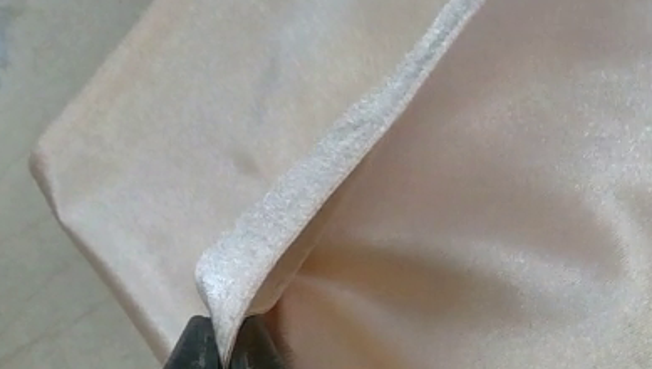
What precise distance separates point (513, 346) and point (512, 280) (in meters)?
0.015

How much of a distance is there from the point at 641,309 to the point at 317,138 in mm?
87

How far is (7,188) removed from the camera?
270mm

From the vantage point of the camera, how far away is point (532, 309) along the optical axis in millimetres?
168

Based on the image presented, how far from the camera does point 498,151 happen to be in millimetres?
172

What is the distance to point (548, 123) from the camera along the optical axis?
6.66 inches

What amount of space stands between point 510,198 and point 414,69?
0.038 meters

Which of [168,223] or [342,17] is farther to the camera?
[168,223]

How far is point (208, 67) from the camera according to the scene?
221 millimetres

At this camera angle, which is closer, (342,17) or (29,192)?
(342,17)

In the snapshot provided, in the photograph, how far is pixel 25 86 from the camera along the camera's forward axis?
267mm

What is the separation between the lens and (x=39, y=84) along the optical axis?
0.864ft

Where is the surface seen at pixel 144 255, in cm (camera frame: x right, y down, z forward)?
(-5.9, 2.3, 22.9)

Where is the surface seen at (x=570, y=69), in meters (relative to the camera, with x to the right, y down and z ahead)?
(0.053, -0.024, 0.170)

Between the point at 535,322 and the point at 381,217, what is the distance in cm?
4.3

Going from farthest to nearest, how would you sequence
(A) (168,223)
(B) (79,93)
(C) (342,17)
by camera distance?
(B) (79,93)
(A) (168,223)
(C) (342,17)

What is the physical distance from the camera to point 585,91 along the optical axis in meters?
0.167

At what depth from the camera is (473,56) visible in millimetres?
178

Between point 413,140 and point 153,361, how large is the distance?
110mm

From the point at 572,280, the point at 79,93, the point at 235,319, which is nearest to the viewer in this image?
the point at 235,319

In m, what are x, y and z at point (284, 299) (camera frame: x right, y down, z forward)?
(-0.011, 0.029, 0.185)

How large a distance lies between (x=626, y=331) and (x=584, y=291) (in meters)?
0.012
